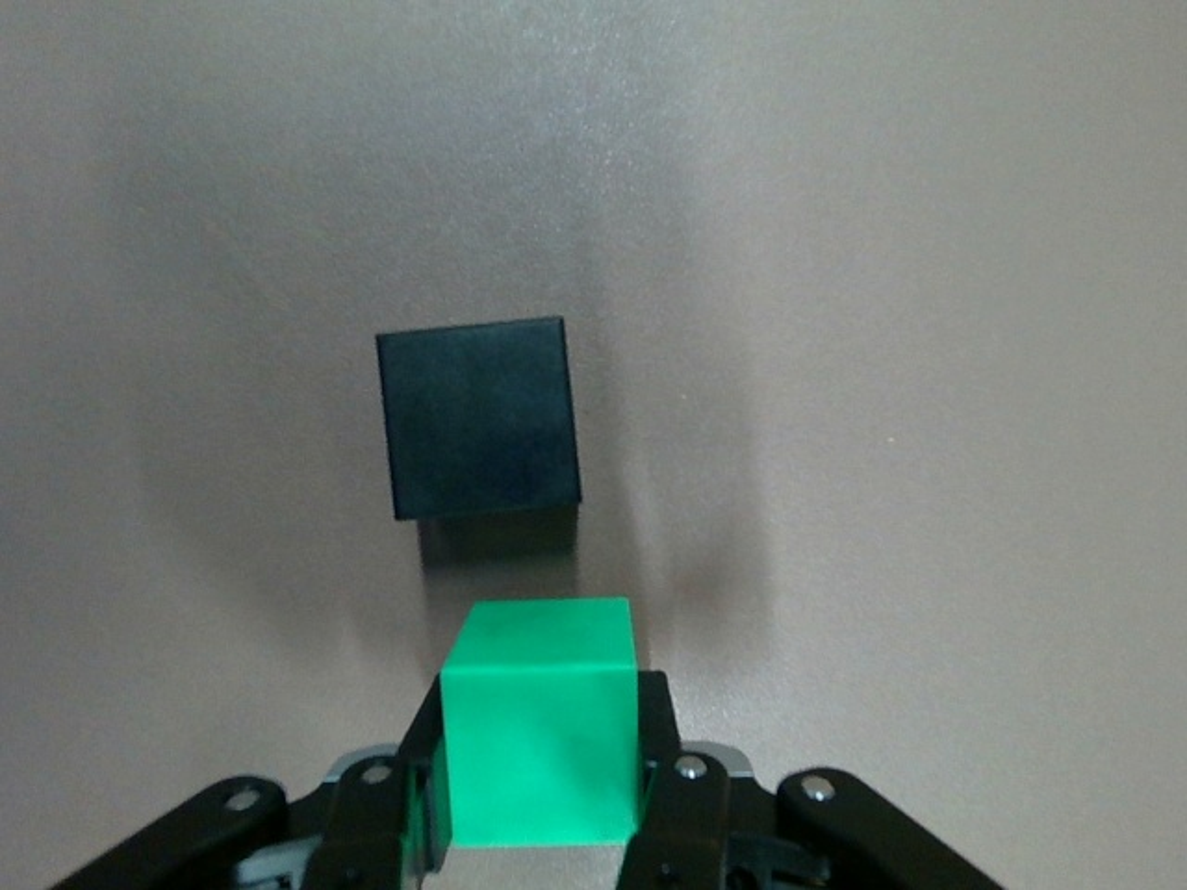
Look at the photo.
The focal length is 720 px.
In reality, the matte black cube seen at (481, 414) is 3 centimeters wide.
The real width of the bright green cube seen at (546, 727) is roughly 3 centimeters.
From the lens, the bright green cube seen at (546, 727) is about 12 centimeters away.
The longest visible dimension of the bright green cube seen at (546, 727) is 5 centimeters.
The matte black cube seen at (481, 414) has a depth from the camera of 12 centimeters.
